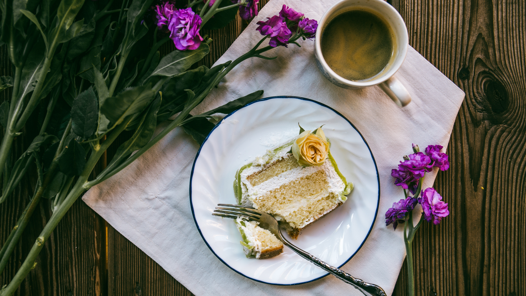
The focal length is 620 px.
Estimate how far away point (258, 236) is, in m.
0.60
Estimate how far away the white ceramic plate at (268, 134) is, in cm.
61.6
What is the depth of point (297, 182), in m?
0.61
